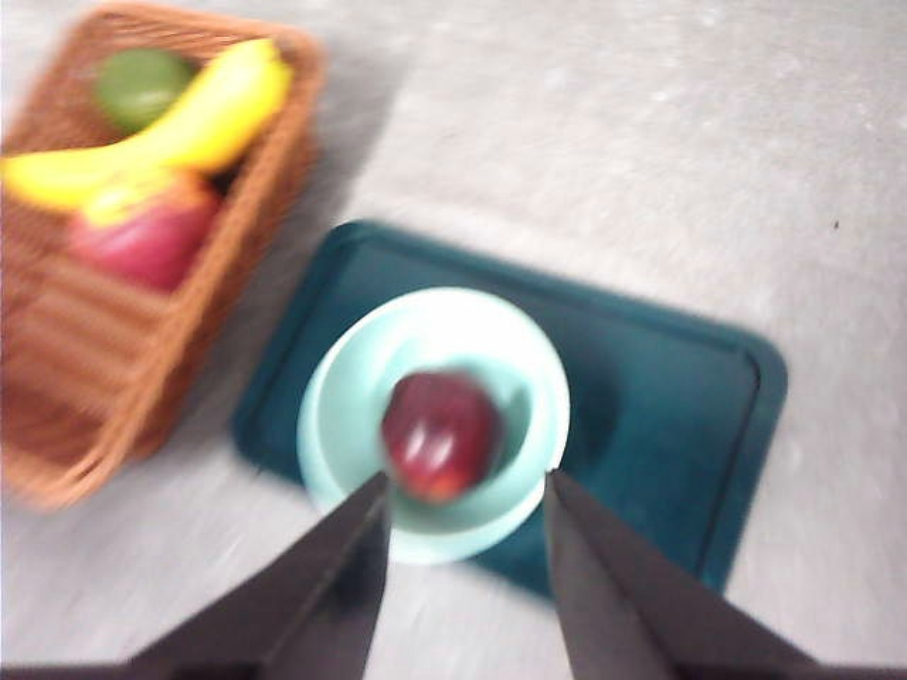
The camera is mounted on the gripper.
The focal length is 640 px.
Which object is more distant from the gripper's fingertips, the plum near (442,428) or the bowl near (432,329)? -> bowl
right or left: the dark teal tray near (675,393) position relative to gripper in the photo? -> right
